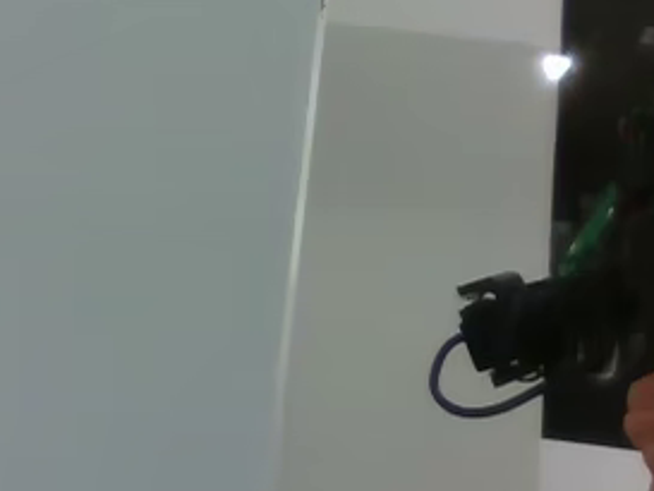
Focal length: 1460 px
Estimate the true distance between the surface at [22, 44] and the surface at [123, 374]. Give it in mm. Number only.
214
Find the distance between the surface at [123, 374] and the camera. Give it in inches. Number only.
30.5
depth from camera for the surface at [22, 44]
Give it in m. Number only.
0.847
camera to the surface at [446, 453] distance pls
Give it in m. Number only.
1.808
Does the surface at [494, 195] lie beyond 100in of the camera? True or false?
false
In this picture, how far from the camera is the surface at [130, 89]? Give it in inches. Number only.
33.1
